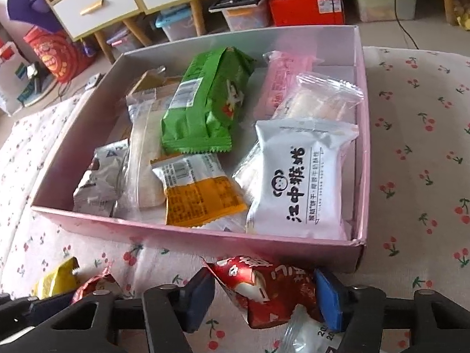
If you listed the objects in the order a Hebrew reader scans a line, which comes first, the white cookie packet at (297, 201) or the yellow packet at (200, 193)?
the white cookie packet

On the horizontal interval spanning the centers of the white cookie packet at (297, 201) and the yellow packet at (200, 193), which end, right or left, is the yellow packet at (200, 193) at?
left

